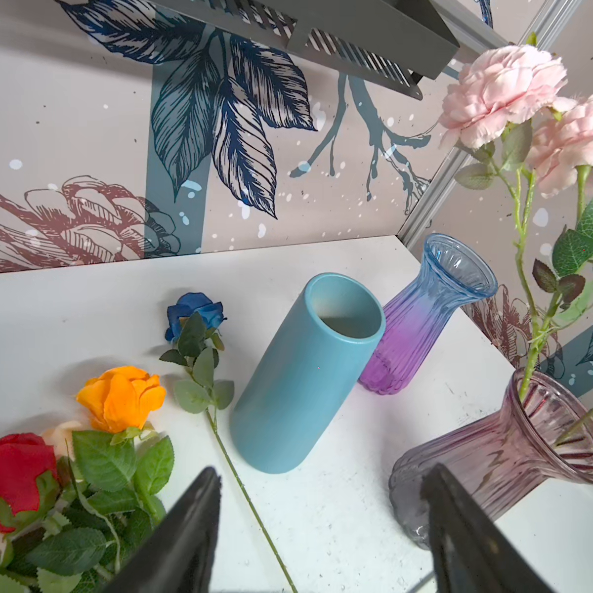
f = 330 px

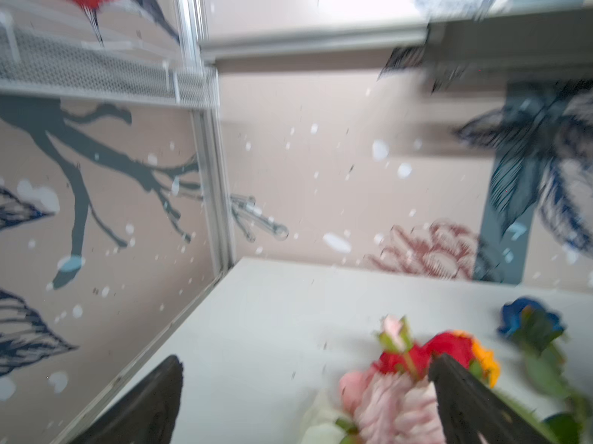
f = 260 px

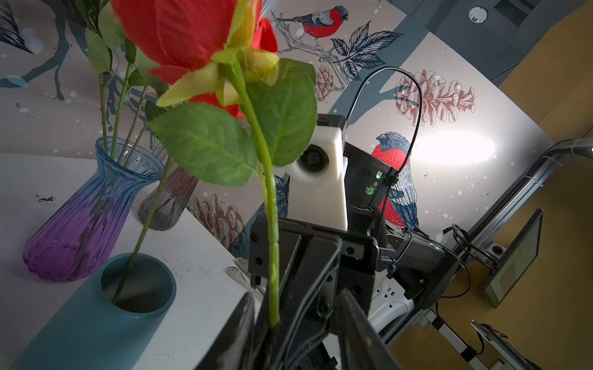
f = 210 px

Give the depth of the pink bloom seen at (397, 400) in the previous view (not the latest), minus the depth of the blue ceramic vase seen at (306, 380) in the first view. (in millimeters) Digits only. -62
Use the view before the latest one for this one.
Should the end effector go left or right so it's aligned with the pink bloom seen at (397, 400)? right
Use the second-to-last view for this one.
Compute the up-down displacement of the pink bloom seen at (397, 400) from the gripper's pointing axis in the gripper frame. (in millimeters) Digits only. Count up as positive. -125
